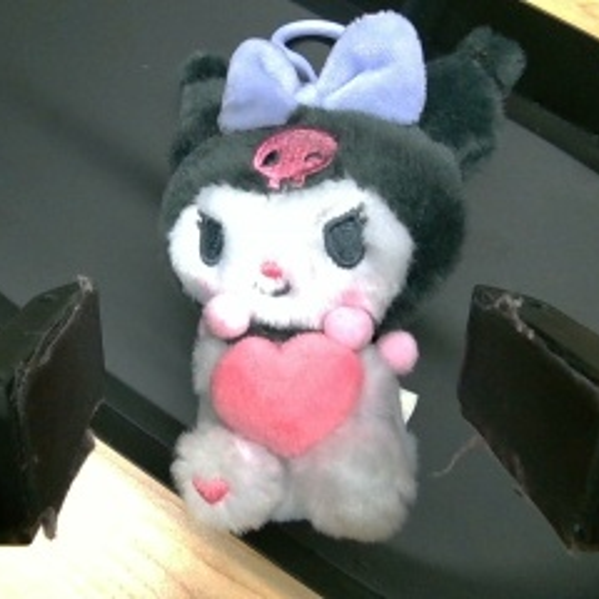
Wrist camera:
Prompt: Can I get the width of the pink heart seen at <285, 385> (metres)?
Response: 0.028

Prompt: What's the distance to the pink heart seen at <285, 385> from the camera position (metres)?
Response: 0.110

